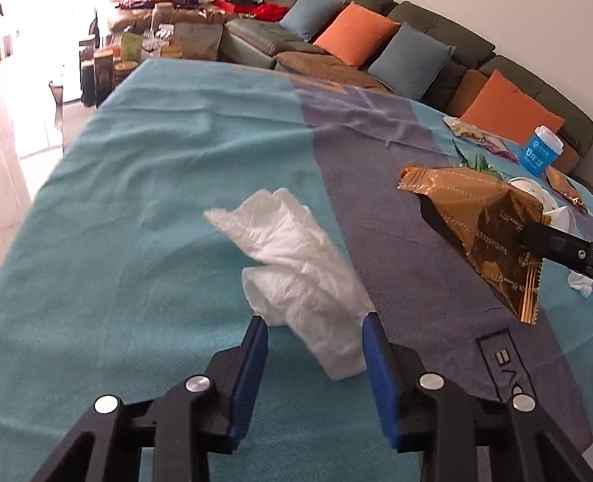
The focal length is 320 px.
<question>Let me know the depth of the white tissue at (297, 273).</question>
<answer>13.9 cm.</answer>
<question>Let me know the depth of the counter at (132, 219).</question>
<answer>15.0 cm.</answer>
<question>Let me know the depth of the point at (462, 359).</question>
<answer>14.6 cm.</answer>
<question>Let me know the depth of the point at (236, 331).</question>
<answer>12.9 cm.</answer>
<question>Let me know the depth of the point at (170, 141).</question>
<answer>19.8 cm.</answer>
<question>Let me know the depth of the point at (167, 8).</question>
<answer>120.1 cm.</answer>
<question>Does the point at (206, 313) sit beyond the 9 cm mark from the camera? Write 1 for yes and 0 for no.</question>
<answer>1</answer>
